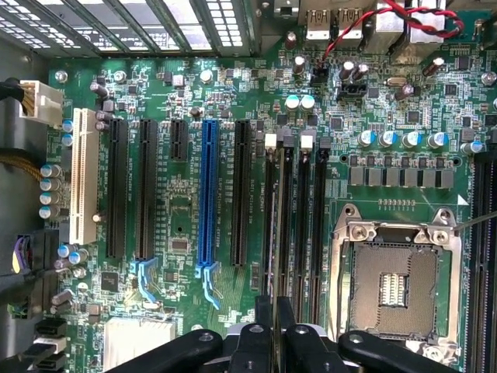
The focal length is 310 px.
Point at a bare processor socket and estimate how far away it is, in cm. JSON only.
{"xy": [396, 287], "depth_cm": 18.6}
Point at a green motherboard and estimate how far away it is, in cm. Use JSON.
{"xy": [178, 210], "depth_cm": 20.0}
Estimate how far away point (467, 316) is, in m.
0.18
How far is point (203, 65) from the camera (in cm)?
19.8
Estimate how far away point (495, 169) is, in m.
0.18
